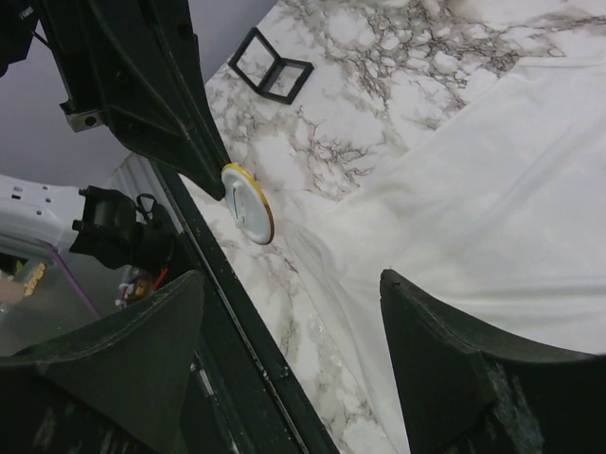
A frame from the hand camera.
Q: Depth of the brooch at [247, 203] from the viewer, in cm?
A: approx. 17.8 cm
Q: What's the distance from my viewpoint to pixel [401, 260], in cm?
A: approx. 37.6 cm
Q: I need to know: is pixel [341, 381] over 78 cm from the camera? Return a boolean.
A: false
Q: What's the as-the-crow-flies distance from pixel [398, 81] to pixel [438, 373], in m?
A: approx. 0.443 m
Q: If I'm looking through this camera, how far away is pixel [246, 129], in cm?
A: approx. 58.3 cm
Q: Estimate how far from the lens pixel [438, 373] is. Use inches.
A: approx. 3.3 in
